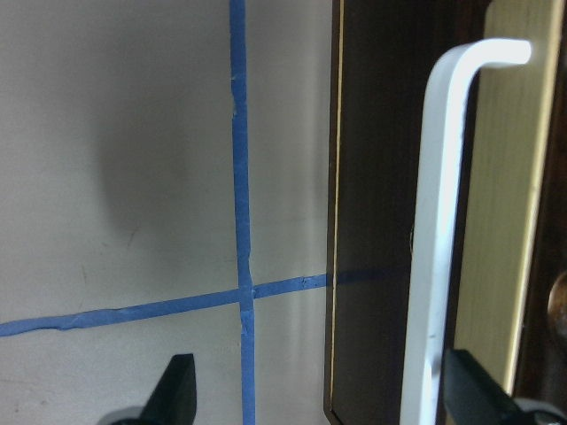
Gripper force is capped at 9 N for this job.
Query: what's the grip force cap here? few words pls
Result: 9 N
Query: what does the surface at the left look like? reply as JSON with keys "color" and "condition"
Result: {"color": "grey", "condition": "scuffed"}
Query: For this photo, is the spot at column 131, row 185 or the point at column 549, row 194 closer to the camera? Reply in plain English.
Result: The point at column 549, row 194, by the look of it.
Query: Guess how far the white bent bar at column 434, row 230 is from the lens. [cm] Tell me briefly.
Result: 14.1cm.
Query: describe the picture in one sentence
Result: A white bent bar runs alongside dark and light wood-like panels on the right, with a grey surface marked by crossing blue tape on the left and black gripper fingers at the bottom edge.
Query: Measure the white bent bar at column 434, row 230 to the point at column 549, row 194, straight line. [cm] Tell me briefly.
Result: Best guess: 3.7cm.
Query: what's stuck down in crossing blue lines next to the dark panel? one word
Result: tape
